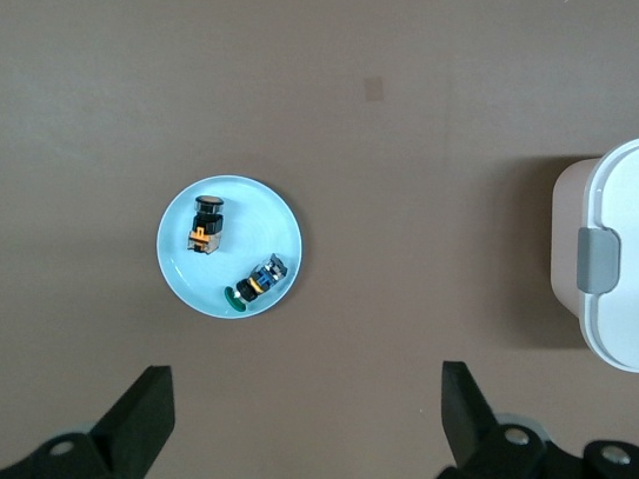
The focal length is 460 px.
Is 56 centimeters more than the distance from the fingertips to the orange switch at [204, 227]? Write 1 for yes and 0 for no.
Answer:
1
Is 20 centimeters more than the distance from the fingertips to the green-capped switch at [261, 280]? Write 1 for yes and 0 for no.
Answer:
0
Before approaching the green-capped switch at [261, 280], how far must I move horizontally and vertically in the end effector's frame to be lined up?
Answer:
left: 8.6 centimeters and down: 7.1 centimeters
